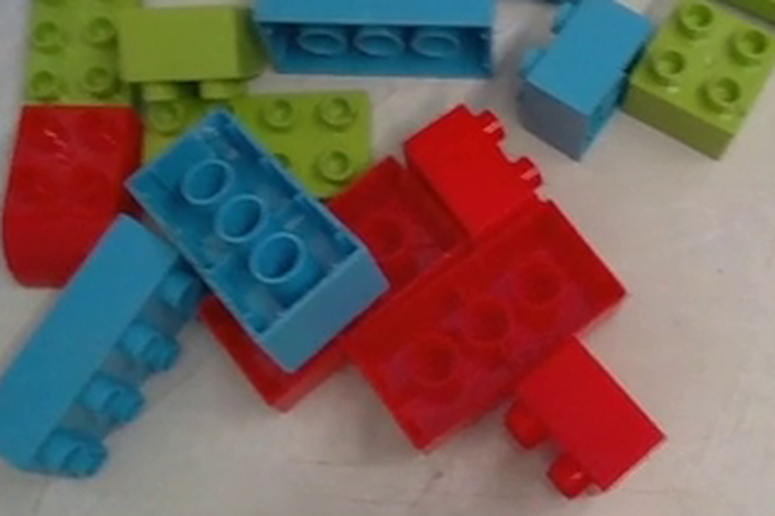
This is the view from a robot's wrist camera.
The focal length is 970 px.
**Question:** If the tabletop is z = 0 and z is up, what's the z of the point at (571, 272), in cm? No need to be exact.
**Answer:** It's 2 centimeters up.

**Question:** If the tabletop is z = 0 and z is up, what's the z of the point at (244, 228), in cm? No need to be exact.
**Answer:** Its height is 3 centimeters.

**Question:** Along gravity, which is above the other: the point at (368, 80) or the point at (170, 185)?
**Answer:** It's the point at (170, 185).

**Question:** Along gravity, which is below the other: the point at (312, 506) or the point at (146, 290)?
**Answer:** The point at (312, 506) is lower.

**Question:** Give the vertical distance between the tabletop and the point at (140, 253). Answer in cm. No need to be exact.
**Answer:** It's 3 centimeters up.

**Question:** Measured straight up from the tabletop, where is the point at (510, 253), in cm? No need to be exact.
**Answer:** It's 2 centimeters up.

